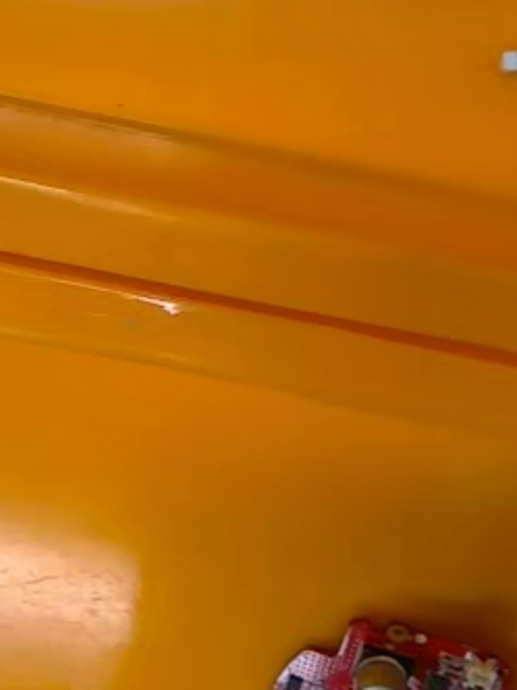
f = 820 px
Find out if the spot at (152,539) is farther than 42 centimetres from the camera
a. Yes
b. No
b.
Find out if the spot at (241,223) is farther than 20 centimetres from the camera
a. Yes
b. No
b.
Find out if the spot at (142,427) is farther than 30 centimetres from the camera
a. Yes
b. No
b.
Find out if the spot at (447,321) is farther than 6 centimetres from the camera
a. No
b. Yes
b.
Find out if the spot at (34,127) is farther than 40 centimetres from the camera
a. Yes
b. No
b.
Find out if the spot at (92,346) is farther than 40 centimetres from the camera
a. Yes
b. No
b.
